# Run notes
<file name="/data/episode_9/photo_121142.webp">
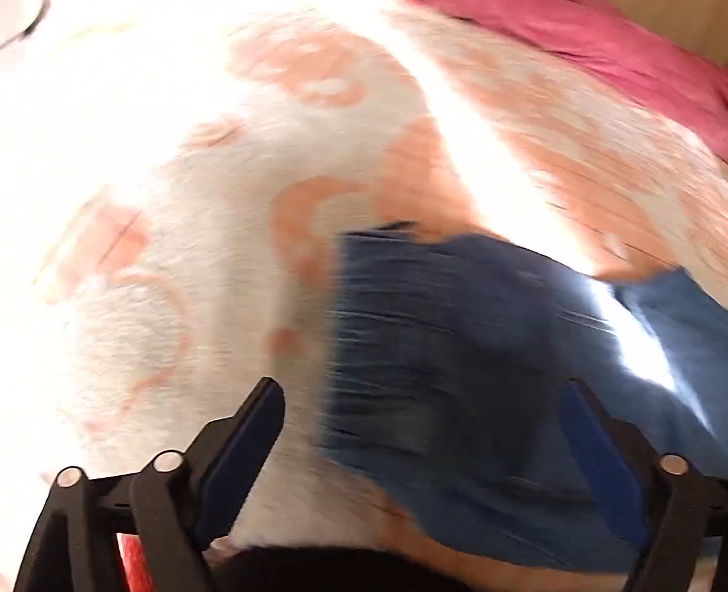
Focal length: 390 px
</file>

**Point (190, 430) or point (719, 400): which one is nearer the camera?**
It's point (190, 430).

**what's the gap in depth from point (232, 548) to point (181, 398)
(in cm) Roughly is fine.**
My estimate is 3 cm.

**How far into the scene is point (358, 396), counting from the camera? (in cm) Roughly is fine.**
16 cm.

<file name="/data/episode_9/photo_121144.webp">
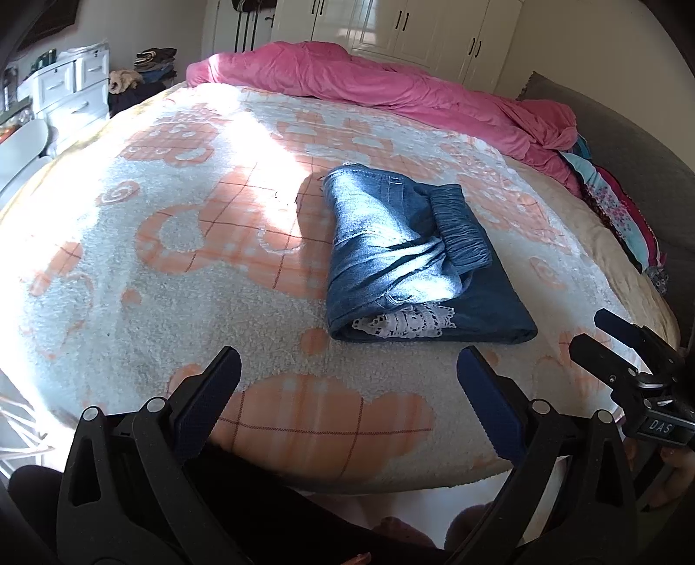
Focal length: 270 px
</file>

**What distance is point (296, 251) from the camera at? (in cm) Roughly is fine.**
Estimated at 23 cm.

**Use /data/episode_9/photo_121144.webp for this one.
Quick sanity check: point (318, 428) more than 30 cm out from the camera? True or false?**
False.

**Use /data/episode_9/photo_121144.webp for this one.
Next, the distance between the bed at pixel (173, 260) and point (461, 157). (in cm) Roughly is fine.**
About 60 cm apart.

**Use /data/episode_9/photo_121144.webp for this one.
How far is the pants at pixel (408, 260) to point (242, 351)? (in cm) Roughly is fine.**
Around 13 cm.

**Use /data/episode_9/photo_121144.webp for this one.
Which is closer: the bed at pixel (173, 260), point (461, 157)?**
The bed at pixel (173, 260), I think.

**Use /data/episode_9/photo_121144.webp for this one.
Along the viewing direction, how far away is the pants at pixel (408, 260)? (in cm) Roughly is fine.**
Maybe 17 cm.

